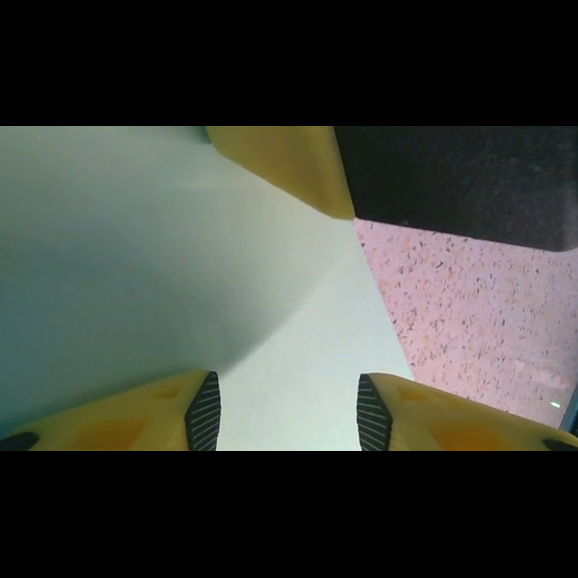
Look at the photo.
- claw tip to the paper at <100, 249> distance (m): 0.050
